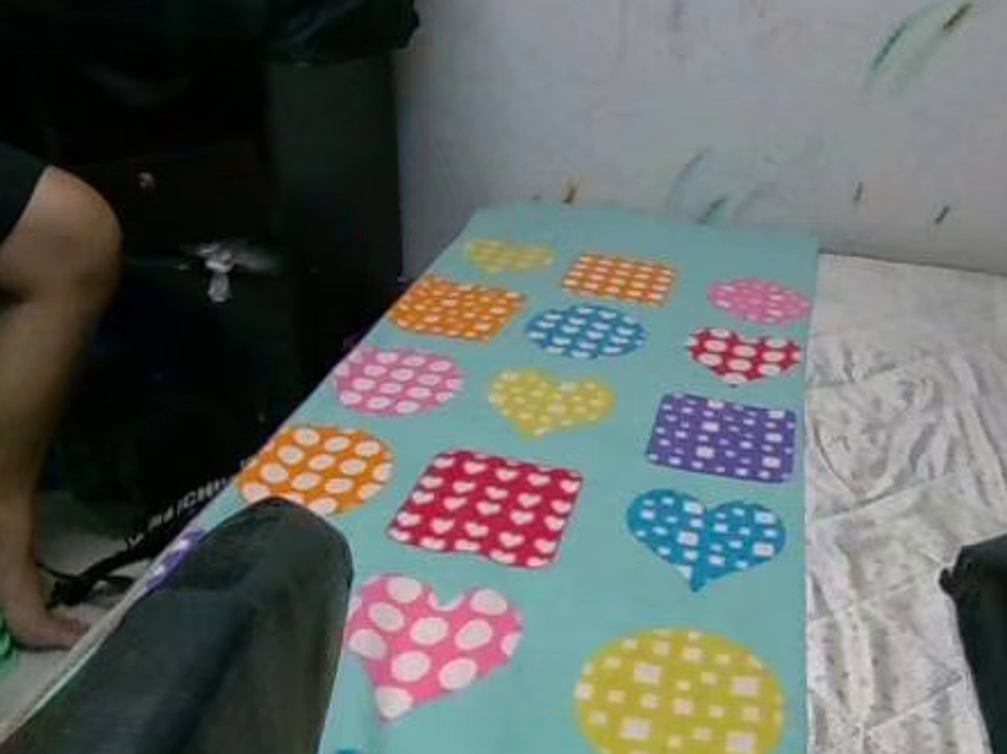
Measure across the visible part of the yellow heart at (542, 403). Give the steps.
Real size ≈ 12.0 cm
Edge pixels: (492, 403), (612, 403)
Apparent size = 612 - 492 = 120 px
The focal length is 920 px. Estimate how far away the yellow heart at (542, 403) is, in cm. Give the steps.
Depth = focal length × real size / apparent size = 920 × 12.0 / 120 = 92.0 cm
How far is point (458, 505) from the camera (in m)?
0.771
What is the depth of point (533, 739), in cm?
57.2
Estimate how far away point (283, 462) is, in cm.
80.2
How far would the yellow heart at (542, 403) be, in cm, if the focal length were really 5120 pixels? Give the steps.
Depth = focal length × real size / apparent size = 5120 × 12.0 / 120 = 512.0 cm
